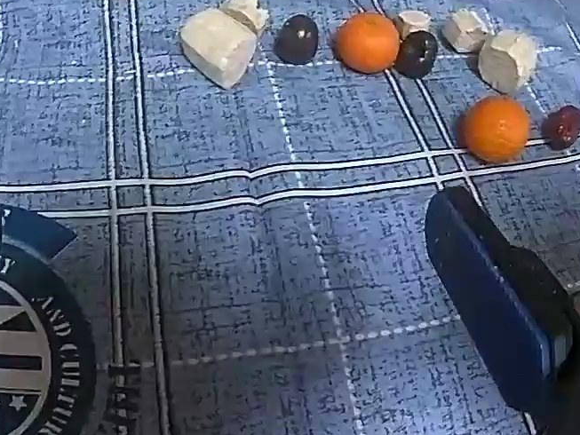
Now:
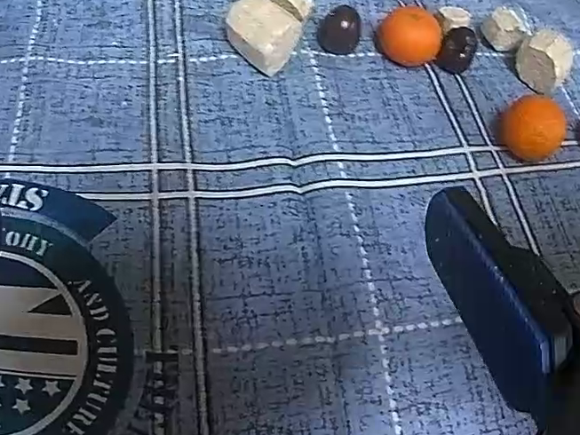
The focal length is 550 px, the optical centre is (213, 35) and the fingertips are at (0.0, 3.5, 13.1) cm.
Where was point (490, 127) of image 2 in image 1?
[452, 131]
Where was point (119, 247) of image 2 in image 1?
[80, 263]
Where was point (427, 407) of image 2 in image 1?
[392, 413]
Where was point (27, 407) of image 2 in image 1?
out of view
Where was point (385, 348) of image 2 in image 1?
[347, 356]
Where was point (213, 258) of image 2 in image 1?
[172, 272]
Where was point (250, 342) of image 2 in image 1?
[211, 353]
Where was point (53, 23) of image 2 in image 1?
[14, 44]
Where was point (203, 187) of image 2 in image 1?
[161, 202]
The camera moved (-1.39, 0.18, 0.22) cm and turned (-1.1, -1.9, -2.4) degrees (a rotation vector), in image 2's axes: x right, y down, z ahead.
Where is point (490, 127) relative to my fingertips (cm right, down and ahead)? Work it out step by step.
Match in image 1: (452, 131)
Lens distortion: too large to triangulate
Depth by eye ≈ 26.3 cm
Right of the camera ≈ 14.7 cm
Down from the camera ≈ 4.9 cm
From the fingertips = (right, down, depth) - fingertips = (14.7, 4.9, 26.3) - (0.0, 3.5, 13.1) = (14.7, 1.4, 13.2) cm
Would the fingertips close on that exact spot? no
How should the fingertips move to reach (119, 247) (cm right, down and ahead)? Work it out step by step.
Match in image 1: (80, 263)
Lens distortion: too large to triangulate
Depth by eye ≈ 21.4 cm
Right of the camera ≈ -3.9 cm
Down from the camera ≈ 8.8 cm
From the fingertips = (right, down, depth) - fingertips = (-3.9, 8.8, 21.4) - (0.0, 3.5, 13.1) = (-3.9, 5.3, 8.3) cm
Would the fingertips close on that exact spot? no
